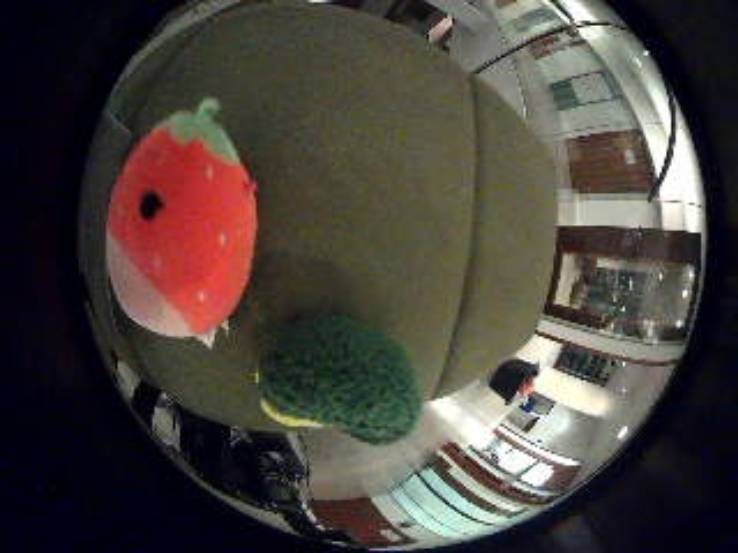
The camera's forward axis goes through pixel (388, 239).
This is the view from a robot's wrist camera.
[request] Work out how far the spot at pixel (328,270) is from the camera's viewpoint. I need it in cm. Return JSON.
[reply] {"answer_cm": 15.9}
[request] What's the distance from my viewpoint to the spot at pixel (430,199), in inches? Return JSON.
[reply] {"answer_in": 8.2}
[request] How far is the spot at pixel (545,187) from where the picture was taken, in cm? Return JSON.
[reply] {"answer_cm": 42.2}
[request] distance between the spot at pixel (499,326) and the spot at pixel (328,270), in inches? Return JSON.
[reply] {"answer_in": 15.3}
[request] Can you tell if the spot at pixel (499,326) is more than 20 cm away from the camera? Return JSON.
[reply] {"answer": true}
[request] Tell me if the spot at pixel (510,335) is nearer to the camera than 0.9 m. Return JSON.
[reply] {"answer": true}
